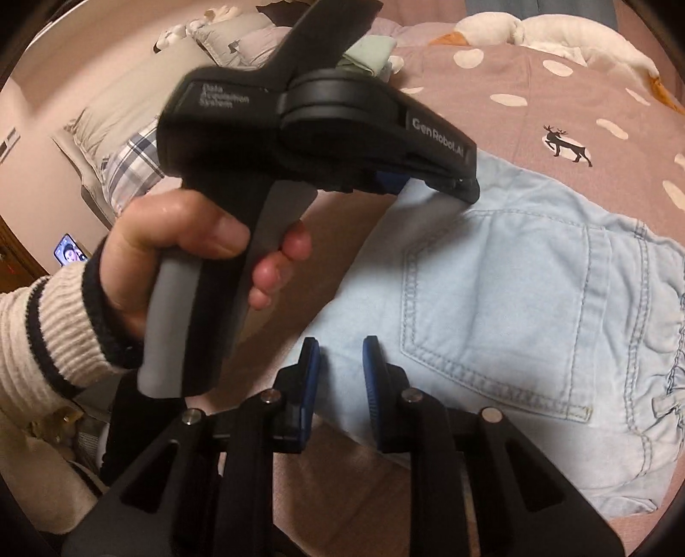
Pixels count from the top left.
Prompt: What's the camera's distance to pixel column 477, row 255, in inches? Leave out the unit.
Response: 4.6

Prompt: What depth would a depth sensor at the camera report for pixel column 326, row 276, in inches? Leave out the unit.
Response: 6.5

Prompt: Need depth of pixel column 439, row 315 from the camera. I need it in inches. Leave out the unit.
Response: 4.4

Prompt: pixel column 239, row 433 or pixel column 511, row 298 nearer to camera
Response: pixel column 239, row 433

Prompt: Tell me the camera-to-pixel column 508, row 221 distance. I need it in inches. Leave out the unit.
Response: 4.5

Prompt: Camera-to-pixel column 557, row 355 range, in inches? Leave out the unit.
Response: 2.9

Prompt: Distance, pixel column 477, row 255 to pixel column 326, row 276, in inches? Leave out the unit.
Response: 3.6

